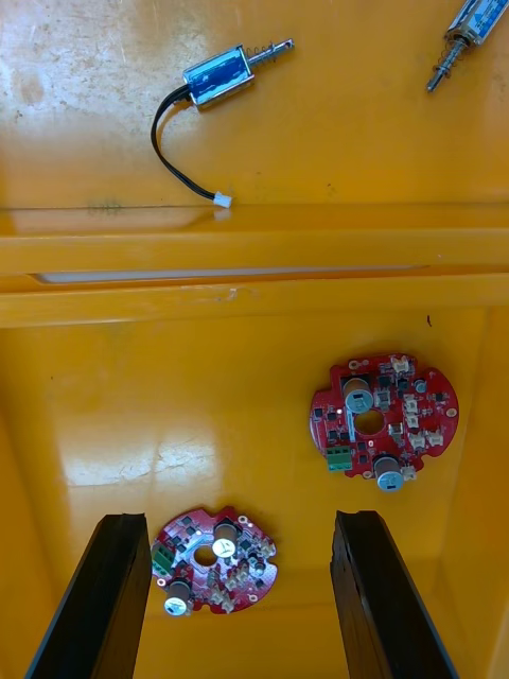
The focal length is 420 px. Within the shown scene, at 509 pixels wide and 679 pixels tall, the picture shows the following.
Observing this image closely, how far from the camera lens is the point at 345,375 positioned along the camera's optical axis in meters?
0.25

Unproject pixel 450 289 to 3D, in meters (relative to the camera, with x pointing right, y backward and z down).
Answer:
(0.087, -0.175, -0.017)

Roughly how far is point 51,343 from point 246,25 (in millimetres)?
195

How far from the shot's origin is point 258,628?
0.33m

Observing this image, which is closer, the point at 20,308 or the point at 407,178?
the point at 20,308

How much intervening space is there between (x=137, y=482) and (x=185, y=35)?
26.3cm

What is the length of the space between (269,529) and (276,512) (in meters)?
0.02

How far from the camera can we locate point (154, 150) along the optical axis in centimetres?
20.9

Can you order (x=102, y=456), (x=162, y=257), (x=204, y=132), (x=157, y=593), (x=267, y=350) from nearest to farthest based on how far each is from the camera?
(x=162, y=257) < (x=204, y=132) < (x=267, y=350) < (x=102, y=456) < (x=157, y=593)

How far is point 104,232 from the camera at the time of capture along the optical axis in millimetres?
164

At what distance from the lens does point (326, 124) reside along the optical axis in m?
0.21

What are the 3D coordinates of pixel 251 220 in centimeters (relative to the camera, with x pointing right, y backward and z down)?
(0.3, -18.9, -4.9)

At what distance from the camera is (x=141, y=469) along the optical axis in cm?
28.1

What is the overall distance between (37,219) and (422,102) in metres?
0.20

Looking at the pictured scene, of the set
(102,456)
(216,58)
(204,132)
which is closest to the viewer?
(216,58)

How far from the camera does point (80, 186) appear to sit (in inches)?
8.42

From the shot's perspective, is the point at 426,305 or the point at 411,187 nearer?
the point at 426,305

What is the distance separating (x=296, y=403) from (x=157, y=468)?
104 millimetres

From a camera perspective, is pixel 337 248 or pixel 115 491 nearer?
pixel 337 248

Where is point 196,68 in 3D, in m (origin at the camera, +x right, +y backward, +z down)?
(-0.021, -0.186, -0.117)

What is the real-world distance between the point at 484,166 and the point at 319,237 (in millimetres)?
123

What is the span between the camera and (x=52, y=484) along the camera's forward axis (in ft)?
0.93

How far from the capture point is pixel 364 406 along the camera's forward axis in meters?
0.24
